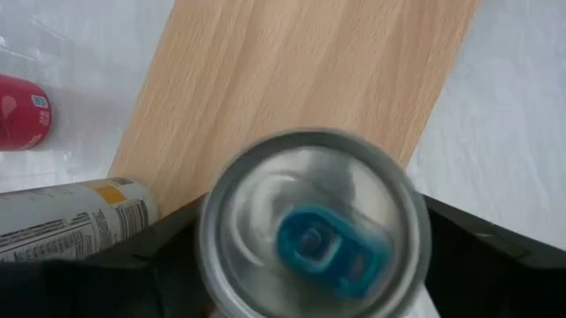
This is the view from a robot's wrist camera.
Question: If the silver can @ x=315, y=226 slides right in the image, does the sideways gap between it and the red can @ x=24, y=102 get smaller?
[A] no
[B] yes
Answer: [A] no

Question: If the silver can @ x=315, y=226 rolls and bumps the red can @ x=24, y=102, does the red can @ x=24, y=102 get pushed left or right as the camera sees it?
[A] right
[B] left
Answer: [B] left

